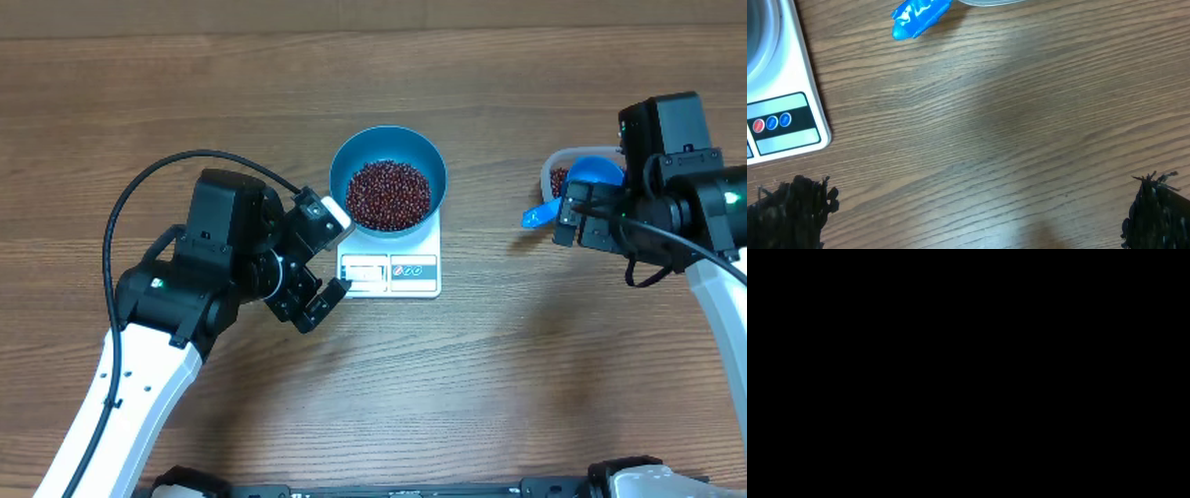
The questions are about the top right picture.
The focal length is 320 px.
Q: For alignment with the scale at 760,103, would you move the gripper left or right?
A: I'd say left.
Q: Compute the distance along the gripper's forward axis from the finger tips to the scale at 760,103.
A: Roughly 20.2cm ahead of the tips.
